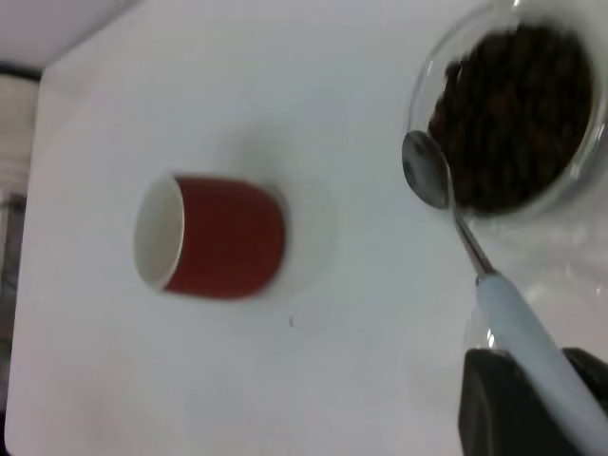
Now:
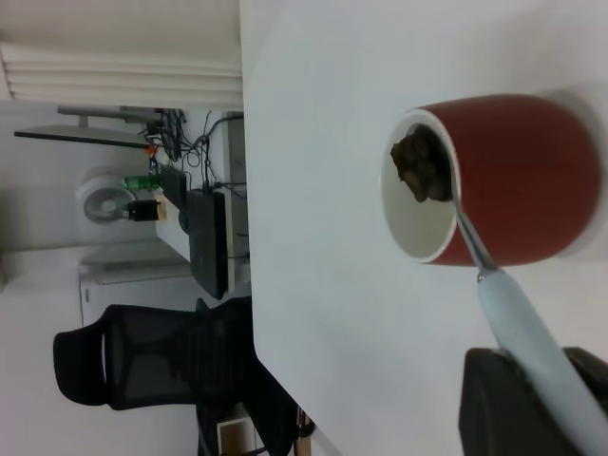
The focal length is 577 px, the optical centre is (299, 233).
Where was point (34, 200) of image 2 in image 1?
out of view
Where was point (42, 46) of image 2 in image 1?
out of view
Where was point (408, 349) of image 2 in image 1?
[153, 394]
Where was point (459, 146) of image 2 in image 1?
[188, 202]
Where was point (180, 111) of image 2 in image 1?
out of view
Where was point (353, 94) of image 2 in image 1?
[131, 180]
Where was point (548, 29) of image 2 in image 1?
[262, 144]
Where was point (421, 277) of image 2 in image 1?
[169, 329]
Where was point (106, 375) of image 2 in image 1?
out of view
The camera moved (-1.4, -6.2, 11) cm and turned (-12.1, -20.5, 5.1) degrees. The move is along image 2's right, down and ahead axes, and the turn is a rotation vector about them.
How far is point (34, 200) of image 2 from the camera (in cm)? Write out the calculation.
Same point in image 1: out of view, so can't triangulate
Depth by eye ≈ 275.0 cm
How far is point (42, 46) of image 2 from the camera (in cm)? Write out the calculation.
Same point in image 1: out of view, so can't triangulate
Depth by eye ≈ 78.4 cm
